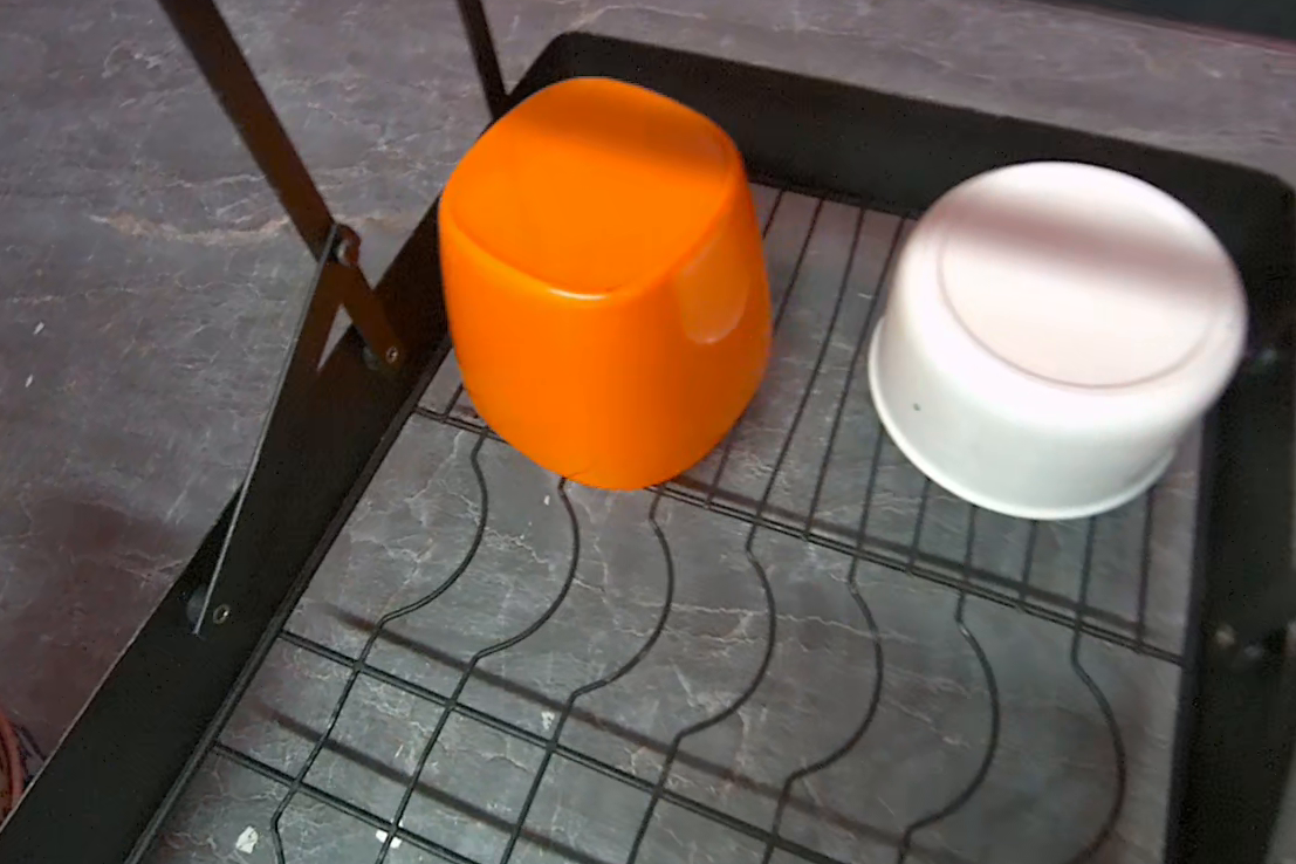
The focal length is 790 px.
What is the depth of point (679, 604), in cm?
26.2
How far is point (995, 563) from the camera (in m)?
0.259
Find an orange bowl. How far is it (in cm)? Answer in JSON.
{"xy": [600, 231], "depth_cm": 22.8}
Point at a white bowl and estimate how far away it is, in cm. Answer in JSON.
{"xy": [1060, 328], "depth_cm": 23.3}
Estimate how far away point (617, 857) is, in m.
0.229
